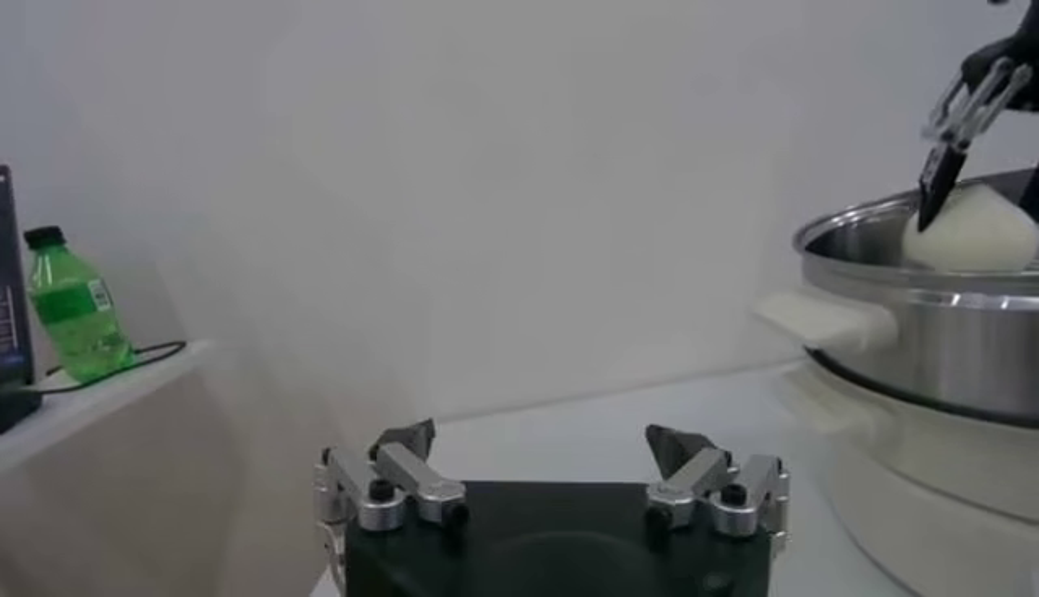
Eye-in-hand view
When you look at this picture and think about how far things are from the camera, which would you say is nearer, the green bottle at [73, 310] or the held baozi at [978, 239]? The held baozi.
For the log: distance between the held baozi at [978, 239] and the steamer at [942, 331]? 6.2 inches.
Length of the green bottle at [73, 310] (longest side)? 6.8 inches.
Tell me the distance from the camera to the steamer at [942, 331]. 10.3 inches.
